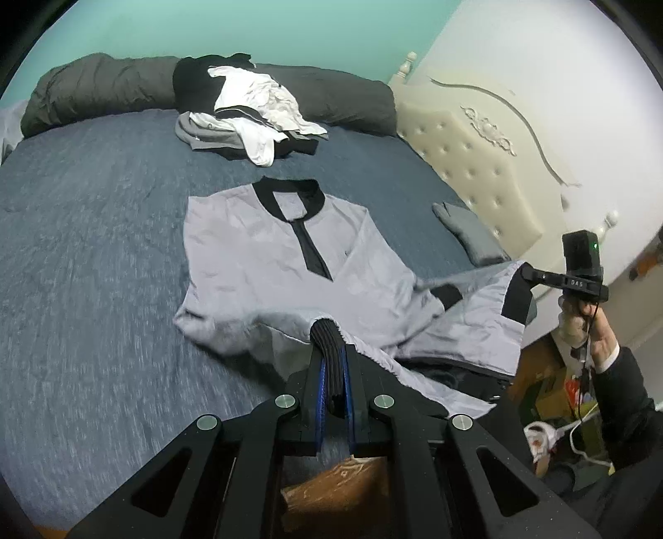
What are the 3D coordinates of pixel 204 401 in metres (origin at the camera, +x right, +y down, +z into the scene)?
(-0.165, 0.153, 0.275)

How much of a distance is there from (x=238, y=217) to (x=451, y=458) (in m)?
0.497

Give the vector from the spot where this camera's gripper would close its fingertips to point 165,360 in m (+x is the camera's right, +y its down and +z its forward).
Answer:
(-0.225, 0.070, 0.152)

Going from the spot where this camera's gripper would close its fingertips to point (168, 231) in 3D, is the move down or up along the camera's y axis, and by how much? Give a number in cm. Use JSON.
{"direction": "up", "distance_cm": 12.8}

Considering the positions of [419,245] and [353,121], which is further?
[353,121]

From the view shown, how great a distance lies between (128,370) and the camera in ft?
0.805

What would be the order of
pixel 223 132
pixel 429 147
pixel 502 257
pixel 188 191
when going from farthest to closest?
pixel 429 147
pixel 502 257
pixel 223 132
pixel 188 191

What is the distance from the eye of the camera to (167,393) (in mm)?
258

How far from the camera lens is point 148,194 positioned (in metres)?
0.413

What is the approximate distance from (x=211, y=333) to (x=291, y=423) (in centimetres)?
29.2

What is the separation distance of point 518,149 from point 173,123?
132.9 cm

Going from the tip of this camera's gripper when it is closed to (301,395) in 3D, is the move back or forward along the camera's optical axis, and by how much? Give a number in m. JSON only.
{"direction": "back", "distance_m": 0.051}

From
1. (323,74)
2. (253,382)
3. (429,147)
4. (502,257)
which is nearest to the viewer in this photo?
(253,382)

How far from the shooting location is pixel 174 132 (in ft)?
1.857

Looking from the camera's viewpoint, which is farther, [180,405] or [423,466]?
[180,405]

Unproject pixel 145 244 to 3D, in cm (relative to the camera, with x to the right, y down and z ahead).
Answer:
(-32.3, -6.7, 35.2)

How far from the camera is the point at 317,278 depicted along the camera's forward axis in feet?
1.531

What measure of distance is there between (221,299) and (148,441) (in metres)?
0.237

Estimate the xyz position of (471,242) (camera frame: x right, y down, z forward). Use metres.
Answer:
(0.480, -0.140, 0.780)

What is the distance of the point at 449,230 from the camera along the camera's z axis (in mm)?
849

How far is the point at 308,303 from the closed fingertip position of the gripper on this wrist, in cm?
29.5

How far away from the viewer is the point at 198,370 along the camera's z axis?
11.64 inches

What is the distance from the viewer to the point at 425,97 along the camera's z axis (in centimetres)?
105.8

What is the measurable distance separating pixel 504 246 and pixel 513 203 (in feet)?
0.639

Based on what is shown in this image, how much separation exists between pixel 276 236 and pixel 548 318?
1.150 metres

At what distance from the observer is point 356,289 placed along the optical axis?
0.491m

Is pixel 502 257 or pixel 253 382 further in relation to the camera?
pixel 502 257
